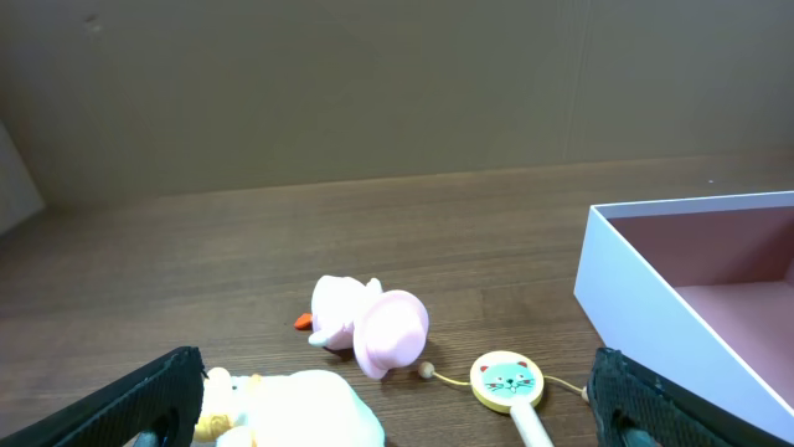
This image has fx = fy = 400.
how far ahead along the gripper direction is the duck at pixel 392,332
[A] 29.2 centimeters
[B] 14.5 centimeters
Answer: B
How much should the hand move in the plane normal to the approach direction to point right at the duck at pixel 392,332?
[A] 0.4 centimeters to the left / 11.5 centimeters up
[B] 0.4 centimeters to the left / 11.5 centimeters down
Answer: B
